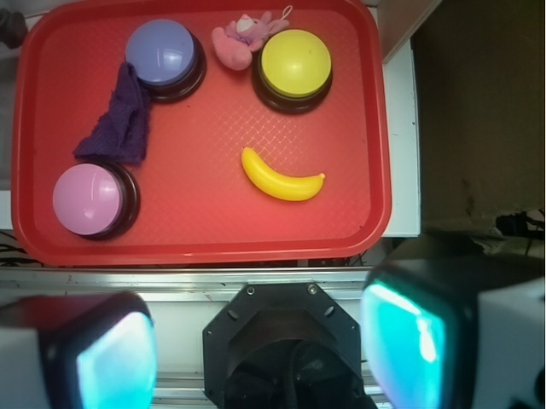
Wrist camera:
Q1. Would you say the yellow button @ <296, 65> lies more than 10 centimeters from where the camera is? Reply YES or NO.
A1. YES

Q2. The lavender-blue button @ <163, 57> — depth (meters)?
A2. 0.269

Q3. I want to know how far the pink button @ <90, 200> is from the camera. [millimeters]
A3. 261

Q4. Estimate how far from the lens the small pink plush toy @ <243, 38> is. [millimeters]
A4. 278

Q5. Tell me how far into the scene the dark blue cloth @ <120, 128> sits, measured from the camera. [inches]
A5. 10.7

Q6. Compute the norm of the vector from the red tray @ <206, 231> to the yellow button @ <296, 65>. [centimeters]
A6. 19.0

